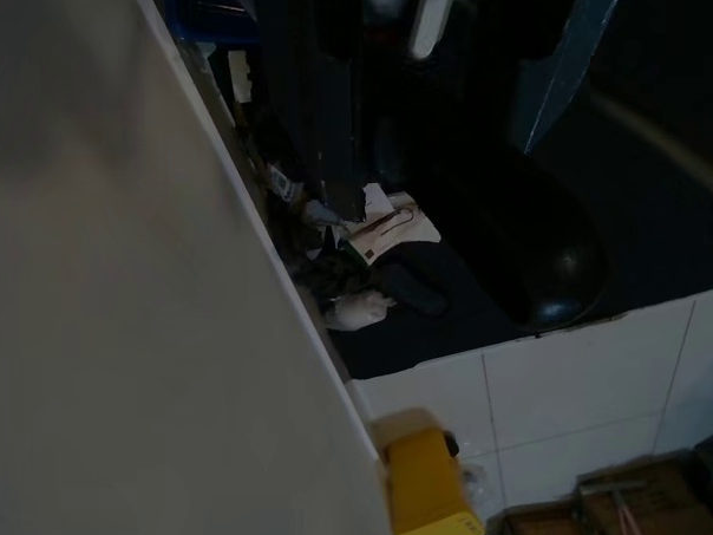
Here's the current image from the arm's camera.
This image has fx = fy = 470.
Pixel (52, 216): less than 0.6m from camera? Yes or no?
Yes.

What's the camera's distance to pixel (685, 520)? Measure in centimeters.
124.0cm.

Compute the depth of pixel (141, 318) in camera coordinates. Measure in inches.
14.3in.

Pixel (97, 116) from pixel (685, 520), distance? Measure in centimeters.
162.3cm.

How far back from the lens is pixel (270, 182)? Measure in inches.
27.7in.

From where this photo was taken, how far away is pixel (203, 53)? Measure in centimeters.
60.6cm.

